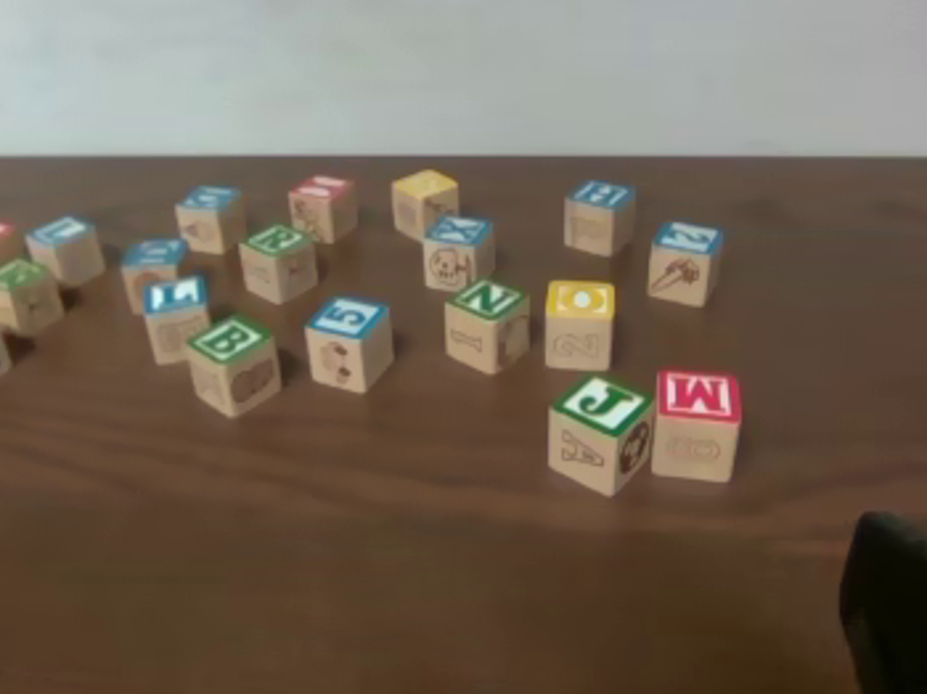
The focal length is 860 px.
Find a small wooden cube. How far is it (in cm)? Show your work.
Position in the image: (599, 417)
Edge pixels: (552, 415), (650, 455)
Apparent size = √((650 - 552)² + (455 - 415)²) = 106 px
Actual size ≈ 4.2 cm
Depth = focal length · actual size / apparent size = 860 · 4.2 / 106 = 34.1 cm
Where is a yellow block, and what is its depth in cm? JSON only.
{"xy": [584, 300], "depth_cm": 39.2}
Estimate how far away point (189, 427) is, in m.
0.39
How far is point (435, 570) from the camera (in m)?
0.31
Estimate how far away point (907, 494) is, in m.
0.32
